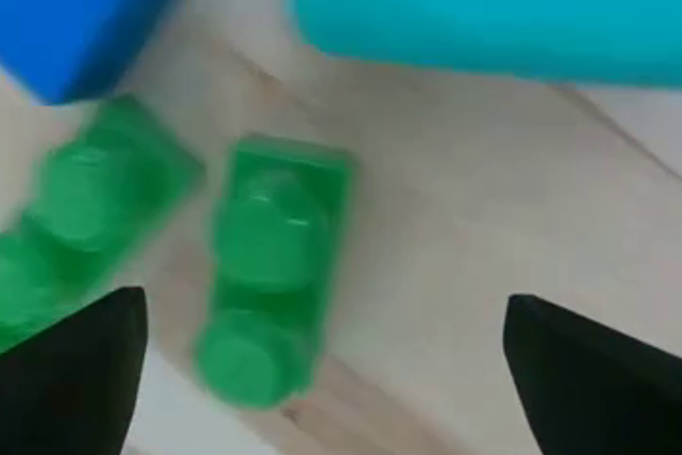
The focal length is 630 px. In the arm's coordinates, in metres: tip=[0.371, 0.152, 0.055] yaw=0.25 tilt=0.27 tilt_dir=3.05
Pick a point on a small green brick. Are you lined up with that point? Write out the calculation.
Small green brick: at (278, 226)
Spot straight below the gripper: (366, 218)
Error right in the picture ≈ -0.016 m
Error up in the picture ≈ 0.007 m
Picture right, in the arm's axes = (cos(yaw), sin(yaw)) = (cos(0.25), sin(0.25)) = (0.969, 0.247)
Picture up, in the arm's axes = (-sin(yaw), cos(yaw)) = (-0.247, 0.969)
Move = error right × picture right + error up × picture up = -0.016 × (0.969, 0.247) + 0.007 × (-0.247, 0.969) = (-0.017, 0.003) m
Goal = tip + move = (0.371, 0.152) + (-0.017, 0.003) = (0.354, 0.155) m
Length of the move = √((-0.017)² + 0.003²) = 0.017 m
Lined up (within 0.02 m)? 0.017 < 0.02, so yes
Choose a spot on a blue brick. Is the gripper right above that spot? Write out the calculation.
Blue brick: at (64, 2)
Spot straight below the gripper: (366, 218)
Error right in the picture ≈ -0.065 m
Error up in the picture ≈ 0.054 m
Picture right, in the arm's axes = (cos(yaw), sin(yaw)) = (cos(0.25), sin(0.25)) = (0.969, 0.247)
Picture up, in the arm's axes = (-sin(yaw), cos(yaw)) = (-0.247, 0.969)
Move = error right × picture right + error up × picture up = -0.065 × (0.969, 0.247) + 0.054 × (-0.247, 0.969) = (-0.076, 0.036) m
Goal = tip + move = (0.371, 0.152) + (-0.076, 0.036) = (0.295, 0.188) m
Length of the move = √((-0.076)² + 0.036²) = 0.084 m
Lined up (within 0.02 m)? 0.084 ≥ 0.02, so no
